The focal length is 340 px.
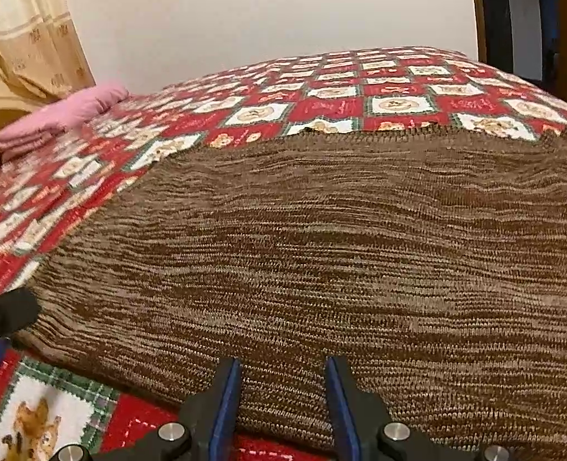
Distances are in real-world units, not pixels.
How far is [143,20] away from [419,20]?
1650 millimetres

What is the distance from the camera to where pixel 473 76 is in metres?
0.51

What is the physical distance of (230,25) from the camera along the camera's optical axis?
1782 millimetres

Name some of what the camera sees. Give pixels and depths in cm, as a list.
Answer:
- brown knitted garment (387, 273): 13.5 cm
- red teddy-bear bedspread (387, 85): 49.1 cm

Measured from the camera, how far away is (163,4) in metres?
1.65

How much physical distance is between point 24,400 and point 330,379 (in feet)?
0.52

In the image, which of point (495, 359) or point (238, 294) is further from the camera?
point (238, 294)

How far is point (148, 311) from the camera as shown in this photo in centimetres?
15.4

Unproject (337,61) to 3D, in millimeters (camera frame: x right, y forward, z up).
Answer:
(153, 884, 488)

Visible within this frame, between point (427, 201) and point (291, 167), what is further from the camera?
point (291, 167)

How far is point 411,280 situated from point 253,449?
8.9cm

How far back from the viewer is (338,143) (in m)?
0.26

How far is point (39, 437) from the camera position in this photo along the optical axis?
104 millimetres

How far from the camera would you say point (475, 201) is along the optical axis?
165 millimetres

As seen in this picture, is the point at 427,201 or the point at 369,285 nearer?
the point at 369,285

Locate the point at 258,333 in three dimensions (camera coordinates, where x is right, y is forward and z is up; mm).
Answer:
(-10, 131, -41)

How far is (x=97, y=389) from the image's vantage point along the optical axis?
0.13 meters

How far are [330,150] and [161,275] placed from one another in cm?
15.0
